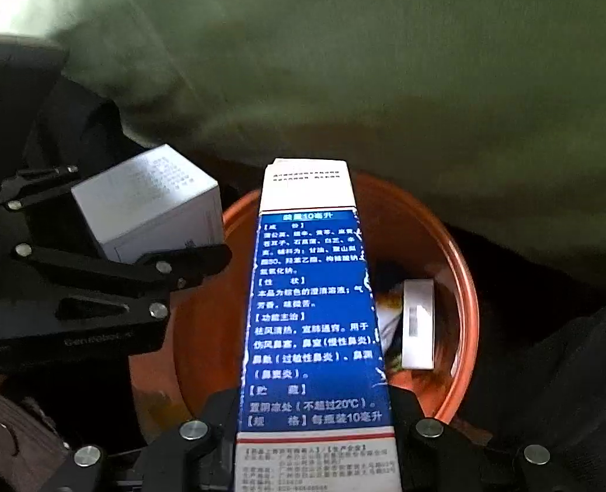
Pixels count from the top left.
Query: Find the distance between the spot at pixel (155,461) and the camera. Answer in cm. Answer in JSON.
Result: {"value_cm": 6}
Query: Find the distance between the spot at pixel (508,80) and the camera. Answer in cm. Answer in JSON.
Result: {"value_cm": 10}
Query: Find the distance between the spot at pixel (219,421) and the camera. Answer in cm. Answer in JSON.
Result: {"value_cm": 7}
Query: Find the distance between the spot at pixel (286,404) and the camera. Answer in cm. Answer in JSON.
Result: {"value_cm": 7}
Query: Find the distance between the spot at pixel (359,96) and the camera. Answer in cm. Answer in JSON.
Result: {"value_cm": 15}
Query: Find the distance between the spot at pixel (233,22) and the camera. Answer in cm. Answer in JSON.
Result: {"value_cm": 13}
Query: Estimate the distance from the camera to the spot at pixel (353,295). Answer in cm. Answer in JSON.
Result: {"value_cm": 9}
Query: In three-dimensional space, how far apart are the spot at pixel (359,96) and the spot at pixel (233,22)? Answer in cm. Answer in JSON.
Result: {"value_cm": 6}
